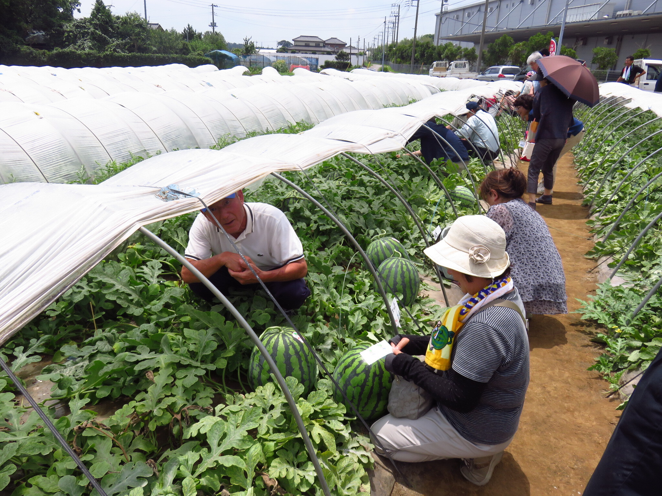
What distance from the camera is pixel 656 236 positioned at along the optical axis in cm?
570

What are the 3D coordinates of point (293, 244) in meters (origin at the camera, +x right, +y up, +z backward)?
(-0.32, 0.03, -3.78)

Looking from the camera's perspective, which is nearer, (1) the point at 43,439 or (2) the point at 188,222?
(1) the point at 43,439

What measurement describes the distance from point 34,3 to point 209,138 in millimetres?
43129

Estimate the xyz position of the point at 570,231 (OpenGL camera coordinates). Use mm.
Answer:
(3974, 282, -7445)

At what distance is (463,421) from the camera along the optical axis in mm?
2701

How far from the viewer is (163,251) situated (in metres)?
5.09

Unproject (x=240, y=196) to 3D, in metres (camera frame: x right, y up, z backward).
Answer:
(-0.71, 0.41, -3.52)

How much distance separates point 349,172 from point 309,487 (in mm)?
5265

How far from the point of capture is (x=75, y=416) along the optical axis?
106 inches

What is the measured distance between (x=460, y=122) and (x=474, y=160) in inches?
87.9

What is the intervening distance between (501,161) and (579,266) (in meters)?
6.14

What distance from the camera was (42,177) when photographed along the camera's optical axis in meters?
8.09

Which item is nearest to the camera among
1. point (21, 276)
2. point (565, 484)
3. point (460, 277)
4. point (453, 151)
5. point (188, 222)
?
point (21, 276)

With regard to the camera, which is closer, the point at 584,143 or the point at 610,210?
the point at 610,210

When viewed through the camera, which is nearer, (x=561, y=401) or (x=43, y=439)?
(x=43, y=439)

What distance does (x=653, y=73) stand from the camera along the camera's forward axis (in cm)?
2281

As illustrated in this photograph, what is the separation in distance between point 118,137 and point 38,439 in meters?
8.36

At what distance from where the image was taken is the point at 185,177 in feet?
9.92

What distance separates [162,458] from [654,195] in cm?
764

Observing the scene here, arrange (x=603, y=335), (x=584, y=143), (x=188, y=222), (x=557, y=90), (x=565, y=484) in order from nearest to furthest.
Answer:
(x=565, y=484) < (x=603, y=335) < (x=188, y=222) < (x=557, y=90) < (x=584, y=143)

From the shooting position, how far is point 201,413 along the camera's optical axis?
113 inches

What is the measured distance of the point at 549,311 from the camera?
14.2 feet
